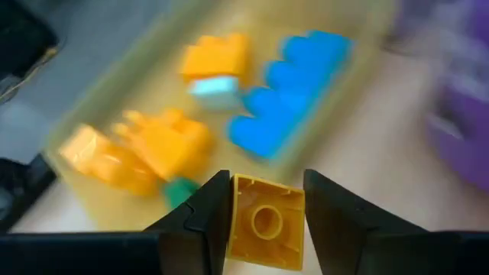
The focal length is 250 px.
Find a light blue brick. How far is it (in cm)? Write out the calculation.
Pixel: (215, 91)
Edge pixels: (191, 93), (238, 93)
Apparent span = 238 - 191 = 47 px
Actual span ~ 4.4 cm
Distance from the camera = focal length * actual span / apparent span = 250 * 4.4 / 47 = 23.4 cm
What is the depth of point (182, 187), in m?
0.191
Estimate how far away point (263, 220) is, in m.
0.097
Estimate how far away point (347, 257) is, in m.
0.067
